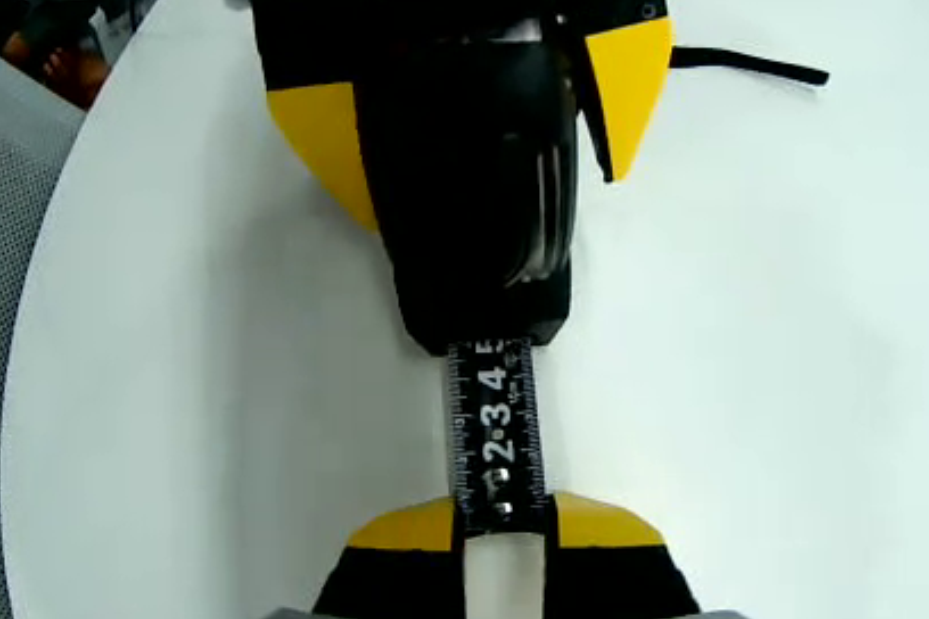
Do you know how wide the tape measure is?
about 22 millimeters
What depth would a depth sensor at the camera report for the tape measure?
about 111 millimeters
